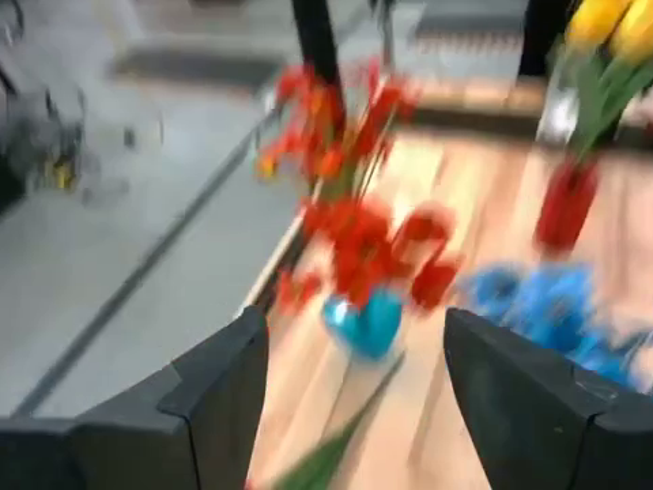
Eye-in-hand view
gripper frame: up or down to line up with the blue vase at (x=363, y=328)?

down

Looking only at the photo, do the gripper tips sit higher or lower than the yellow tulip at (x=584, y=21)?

lower

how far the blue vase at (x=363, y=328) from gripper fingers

35.4 cm

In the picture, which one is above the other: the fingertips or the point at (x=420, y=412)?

the fingertips

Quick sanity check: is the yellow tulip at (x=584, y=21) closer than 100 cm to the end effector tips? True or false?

true

